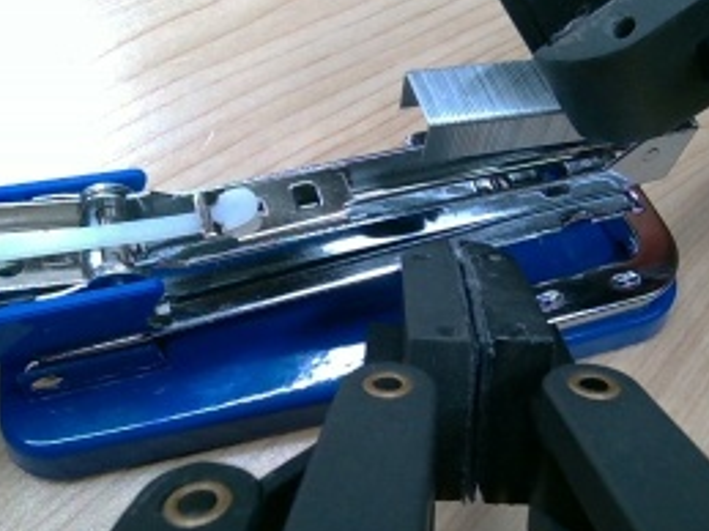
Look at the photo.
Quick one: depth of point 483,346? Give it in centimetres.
About 6.2 centimetres
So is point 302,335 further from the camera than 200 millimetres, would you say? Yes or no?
No
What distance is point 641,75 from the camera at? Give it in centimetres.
About 7.7 centimetres
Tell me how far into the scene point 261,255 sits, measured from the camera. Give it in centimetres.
About 9.9 centimetres
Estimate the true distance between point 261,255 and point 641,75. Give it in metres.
About 0.062 metres
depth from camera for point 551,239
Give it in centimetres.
About 12.0 centimetres
